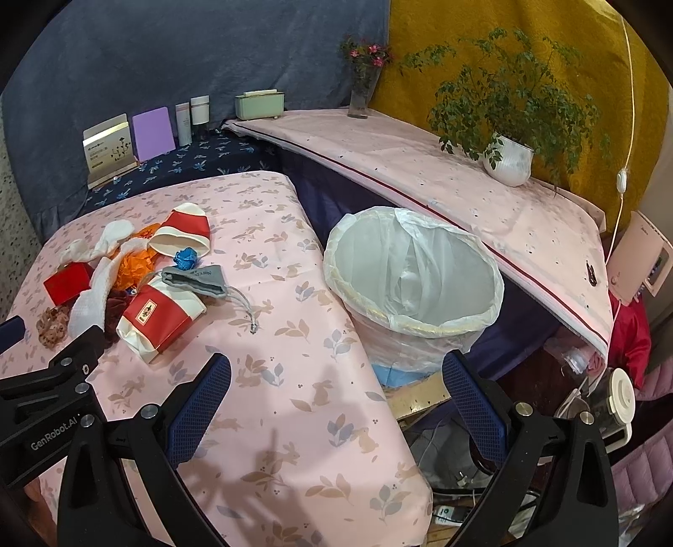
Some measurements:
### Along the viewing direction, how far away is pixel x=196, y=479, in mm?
Estimated at 141 mm.

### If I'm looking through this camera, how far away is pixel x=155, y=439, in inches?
It's about 2.0 in away.

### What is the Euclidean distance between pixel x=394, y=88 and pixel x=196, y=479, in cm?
About 142.2 cm apart.

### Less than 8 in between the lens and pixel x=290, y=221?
No.

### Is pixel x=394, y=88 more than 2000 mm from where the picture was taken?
No.

